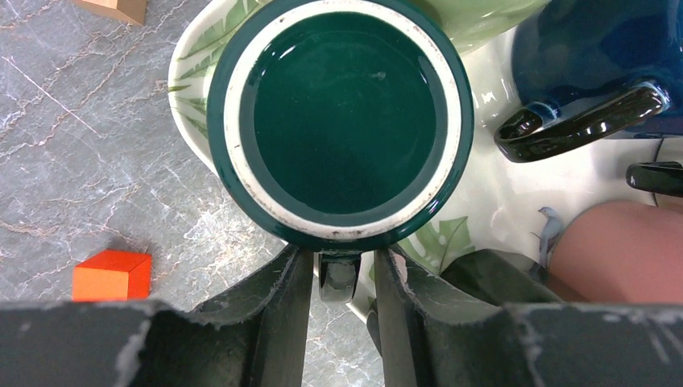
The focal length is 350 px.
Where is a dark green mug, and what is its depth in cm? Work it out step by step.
Pixel: (340, 122)
Edges: (245, 22), (434, 212)
Size in pixels = √((434 - 245)² + (212 - 22)²) = 268 px
Real size ≈ 7.9 cm
Depth = focal length · real size / size in pixels = 350 · 7.9 / 268 = 10.3 cm
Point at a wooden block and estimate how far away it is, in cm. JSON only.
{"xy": [112, 277], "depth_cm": 16.6}
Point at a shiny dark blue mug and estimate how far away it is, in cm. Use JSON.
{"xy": [598, 47], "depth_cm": 13.5}
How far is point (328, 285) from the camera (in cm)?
12.8
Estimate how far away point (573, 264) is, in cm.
19.1
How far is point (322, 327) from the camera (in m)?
0.209
